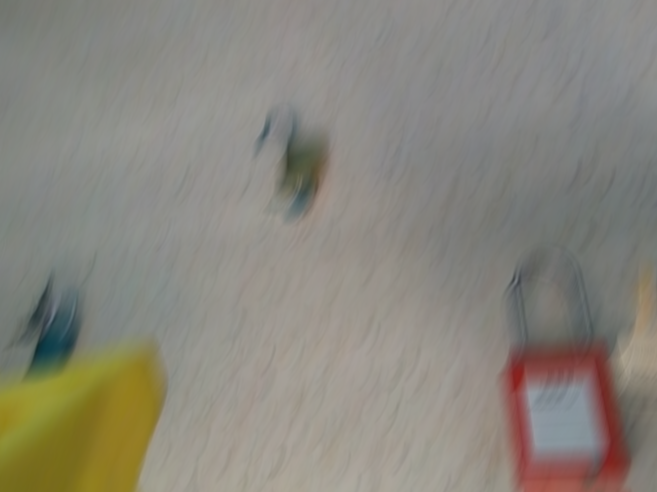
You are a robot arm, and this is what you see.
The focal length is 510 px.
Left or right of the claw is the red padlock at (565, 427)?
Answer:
I'd say right.
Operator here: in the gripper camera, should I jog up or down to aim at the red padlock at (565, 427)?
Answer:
Shift down.
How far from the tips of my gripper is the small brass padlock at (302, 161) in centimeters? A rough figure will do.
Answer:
Looks like 22 cm.
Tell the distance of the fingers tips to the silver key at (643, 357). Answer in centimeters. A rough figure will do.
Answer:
15 cm.
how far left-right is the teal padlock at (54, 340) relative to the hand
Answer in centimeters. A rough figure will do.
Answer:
Should be 22 cm to the left.
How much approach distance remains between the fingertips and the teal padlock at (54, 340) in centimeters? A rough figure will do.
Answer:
It's 17 cm.
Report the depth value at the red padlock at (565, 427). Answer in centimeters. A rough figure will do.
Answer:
Roughly 19 cm from the viewpoint.
